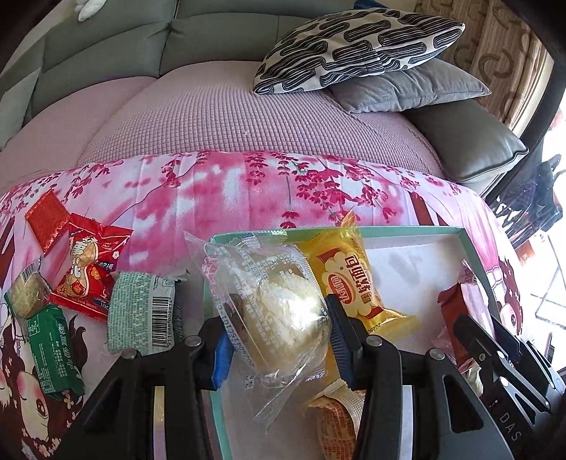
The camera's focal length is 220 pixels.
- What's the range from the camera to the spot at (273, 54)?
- 33.4 centimetres
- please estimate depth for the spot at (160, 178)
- 21.1 centimetres
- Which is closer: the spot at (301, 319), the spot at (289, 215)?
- the spot at (301, 319)
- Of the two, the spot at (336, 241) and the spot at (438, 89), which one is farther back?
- the spot at (438, 89)
